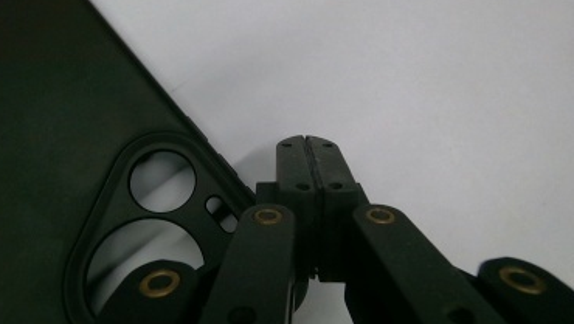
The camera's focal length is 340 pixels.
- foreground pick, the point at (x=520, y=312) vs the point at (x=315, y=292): the point at (x=520, y=312)
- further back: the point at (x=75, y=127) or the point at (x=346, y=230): the point at (x=75, y=127)
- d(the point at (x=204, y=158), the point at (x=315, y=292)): 2.1 in
